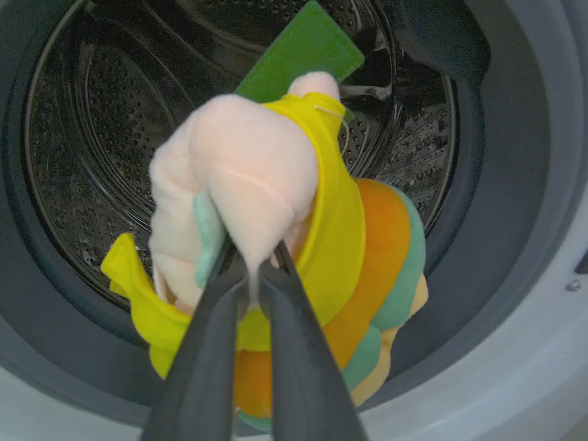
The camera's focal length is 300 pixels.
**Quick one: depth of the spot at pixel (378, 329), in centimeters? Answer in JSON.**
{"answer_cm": 13.8}

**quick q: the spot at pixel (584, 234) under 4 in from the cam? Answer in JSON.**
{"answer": false}

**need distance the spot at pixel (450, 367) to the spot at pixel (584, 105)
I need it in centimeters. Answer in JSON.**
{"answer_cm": 17.8}

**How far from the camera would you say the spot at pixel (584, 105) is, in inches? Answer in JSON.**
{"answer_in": 5.0}

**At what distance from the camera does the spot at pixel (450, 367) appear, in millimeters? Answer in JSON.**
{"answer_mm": 222}

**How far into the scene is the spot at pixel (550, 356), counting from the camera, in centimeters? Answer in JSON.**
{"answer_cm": 22.9}

